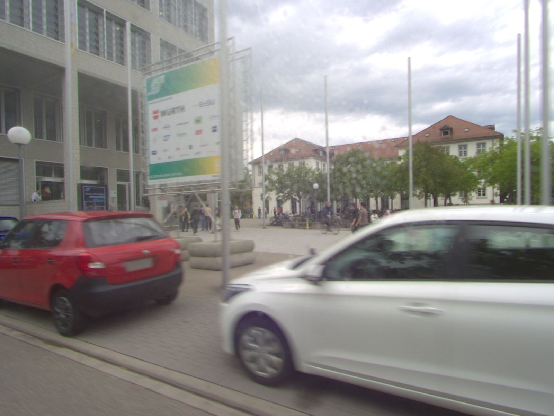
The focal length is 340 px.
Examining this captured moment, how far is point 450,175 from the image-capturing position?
22.2 m

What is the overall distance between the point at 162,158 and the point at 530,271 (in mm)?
9019

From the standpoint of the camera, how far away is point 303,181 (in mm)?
27527

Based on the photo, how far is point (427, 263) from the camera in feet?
11.7

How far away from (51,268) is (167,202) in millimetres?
5428

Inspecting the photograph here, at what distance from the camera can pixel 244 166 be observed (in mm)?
9078

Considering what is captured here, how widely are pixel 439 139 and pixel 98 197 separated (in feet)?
168

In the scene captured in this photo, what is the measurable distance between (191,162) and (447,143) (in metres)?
52.5

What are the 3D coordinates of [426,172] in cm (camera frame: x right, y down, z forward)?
(1009, -234, 2242)

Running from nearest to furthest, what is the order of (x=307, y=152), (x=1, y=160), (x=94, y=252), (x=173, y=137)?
(x=94, y=252) < (x=173, y=137) < (x=1, y=160) < (x=307, y=152)

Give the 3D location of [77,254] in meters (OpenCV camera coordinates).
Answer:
(-2.43, 0.55, 4.30)

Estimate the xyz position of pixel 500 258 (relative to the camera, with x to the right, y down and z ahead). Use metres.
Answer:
(2.17, 0.47, 3.17)

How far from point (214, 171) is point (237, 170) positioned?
0.74 metres

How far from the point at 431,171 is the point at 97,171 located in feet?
92.6

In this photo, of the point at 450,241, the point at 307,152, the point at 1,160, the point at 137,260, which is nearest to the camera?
the point at 450,241

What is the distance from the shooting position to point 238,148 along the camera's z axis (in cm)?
912

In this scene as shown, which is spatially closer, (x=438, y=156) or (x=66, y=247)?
(x=66, y=247)

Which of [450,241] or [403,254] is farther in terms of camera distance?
[403,254]

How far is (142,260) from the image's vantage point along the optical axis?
4.72 m

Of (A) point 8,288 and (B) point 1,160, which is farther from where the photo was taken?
(B) point 1,160

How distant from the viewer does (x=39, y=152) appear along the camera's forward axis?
23103 mm

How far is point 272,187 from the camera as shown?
1163 inches

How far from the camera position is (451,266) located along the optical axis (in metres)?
3.34
